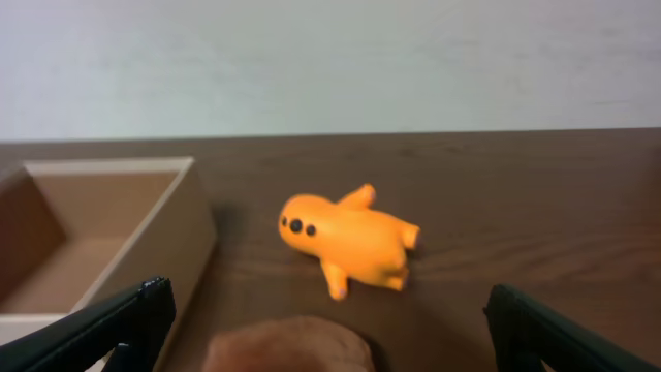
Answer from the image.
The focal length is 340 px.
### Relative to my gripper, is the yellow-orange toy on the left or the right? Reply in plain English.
That's right.

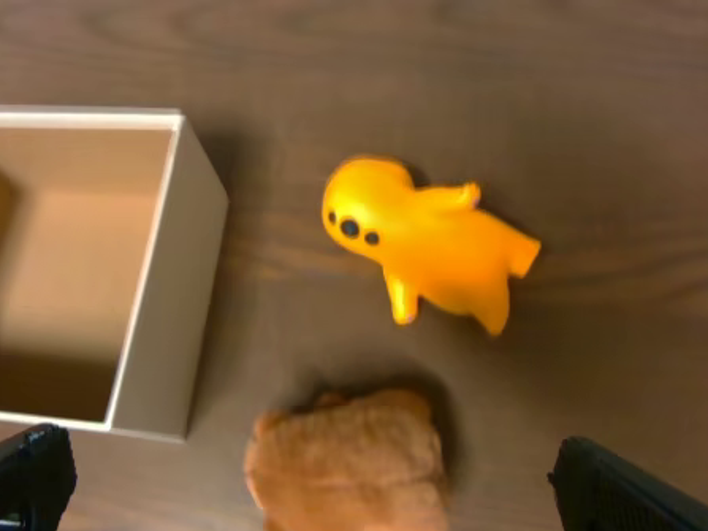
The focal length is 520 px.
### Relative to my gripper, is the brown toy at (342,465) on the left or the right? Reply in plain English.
That's right.

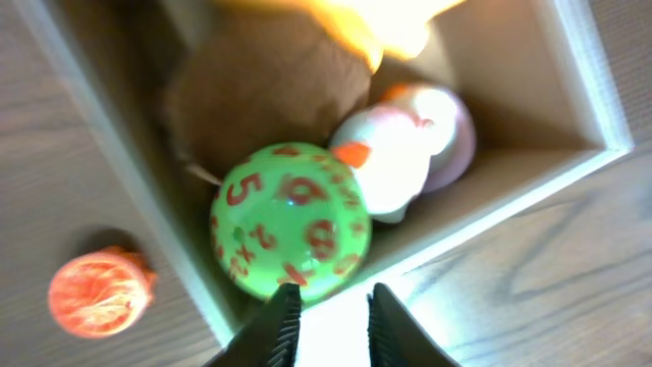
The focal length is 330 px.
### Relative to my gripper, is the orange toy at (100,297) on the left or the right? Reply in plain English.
That's left.

